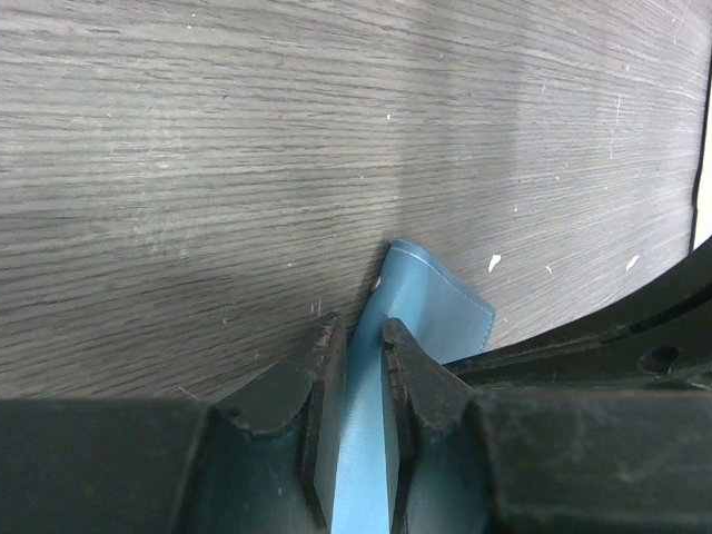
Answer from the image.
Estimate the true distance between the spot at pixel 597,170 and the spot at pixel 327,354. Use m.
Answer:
0.248 metres
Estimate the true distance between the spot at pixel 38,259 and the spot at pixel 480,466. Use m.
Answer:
0.091 metres
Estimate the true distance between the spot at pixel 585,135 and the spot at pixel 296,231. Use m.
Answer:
0.204 metres
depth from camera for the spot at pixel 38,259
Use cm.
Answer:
9.1 centimetres
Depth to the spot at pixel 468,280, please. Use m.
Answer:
0.205 metres
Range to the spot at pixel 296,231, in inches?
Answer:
5.3 inches
